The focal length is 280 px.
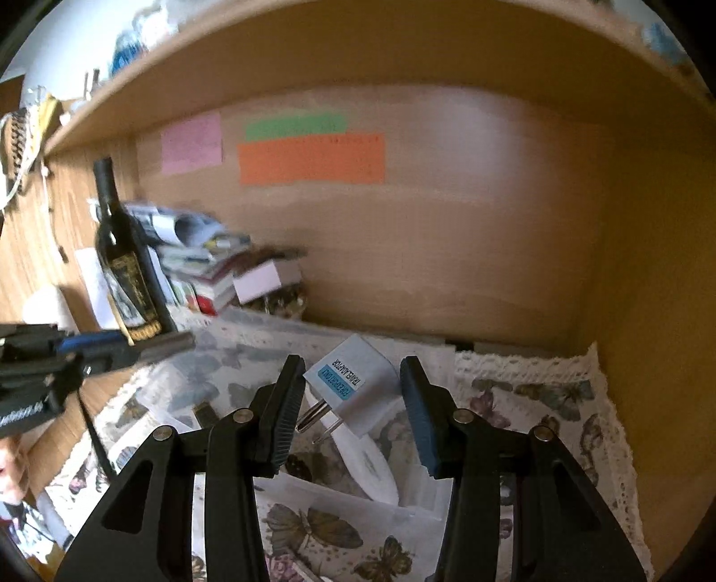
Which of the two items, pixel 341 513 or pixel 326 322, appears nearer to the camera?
pixel 341 513

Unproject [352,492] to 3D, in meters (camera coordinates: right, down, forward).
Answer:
(0.002, 0.164, 0.190)

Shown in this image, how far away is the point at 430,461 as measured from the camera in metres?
0.07

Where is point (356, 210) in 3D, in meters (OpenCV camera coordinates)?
(0.007, -0.109, 0.337)

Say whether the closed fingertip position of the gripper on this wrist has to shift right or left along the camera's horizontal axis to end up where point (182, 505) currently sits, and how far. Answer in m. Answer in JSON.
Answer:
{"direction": "left", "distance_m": 0.045}

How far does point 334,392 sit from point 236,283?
0.29 m

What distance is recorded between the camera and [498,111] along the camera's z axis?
22.7cm

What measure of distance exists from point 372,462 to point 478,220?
0.28 meters

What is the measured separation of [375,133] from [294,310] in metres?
0.24

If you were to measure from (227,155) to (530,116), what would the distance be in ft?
1.32

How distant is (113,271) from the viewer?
239 millimetres

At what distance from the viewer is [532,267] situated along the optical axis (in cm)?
30.6

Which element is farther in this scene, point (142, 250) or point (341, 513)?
point (142, 250)

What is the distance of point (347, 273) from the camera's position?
38.5cm

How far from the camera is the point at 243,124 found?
0.30m

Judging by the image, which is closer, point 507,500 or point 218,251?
point 507,500

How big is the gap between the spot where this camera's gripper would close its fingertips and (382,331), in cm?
28.9

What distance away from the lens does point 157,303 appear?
0.31 meters

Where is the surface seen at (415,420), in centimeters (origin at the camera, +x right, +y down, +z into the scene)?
(2.2, 4.3, 8.7)

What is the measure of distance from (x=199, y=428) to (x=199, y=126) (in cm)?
41.1

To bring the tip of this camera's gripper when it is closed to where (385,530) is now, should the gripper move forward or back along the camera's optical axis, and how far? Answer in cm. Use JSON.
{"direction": "forward", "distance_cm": 2.8}

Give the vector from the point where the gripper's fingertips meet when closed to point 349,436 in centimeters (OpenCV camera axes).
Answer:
(-0.3, 8.1, 8.4)

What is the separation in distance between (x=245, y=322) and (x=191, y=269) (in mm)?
95

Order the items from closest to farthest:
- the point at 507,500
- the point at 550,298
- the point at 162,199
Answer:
the point at 507,500, the point at 550,298, the point at 162,199

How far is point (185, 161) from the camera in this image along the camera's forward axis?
0.35 m

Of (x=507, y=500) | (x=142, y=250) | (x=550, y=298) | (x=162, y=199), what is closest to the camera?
(x=507, y=500)

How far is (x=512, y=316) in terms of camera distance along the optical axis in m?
0.35
